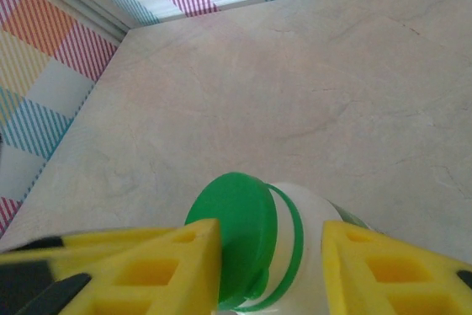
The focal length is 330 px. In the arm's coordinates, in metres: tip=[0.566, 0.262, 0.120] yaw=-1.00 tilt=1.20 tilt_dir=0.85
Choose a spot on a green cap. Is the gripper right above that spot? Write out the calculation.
Green cap: at (232, 235)
Going straight down, the gripper lands at: (270, 238)
Gap right in the picture ≈ -0.008 m
Gap up in the picture ≈ 0.002 m
Picture right, in the arm's axes = (cos(yaw), sin(yaw)) = (cos(-1.00), sin(-1.00)) = (0.540, -0.841)
Picture up, in the arm's axes = (-sin(yaw), cos(yaw)) = (0.841, 0.540)
Move = gap right · picture right + gap up · picture up = -0.008 · (0.540, -0.841) + 0.002 · (0.841, 0.540) = (-0.003, 0.008) m
Goal = tip + move = (0.566, 0.262) + (-0.003, 0.008) = (0.563, 0.270) m
Distance to move = √((-0.003)² + 0.008²) = 0.009 m
Lined up (within 0.02 m)? 0.009 < 0.02, so yes
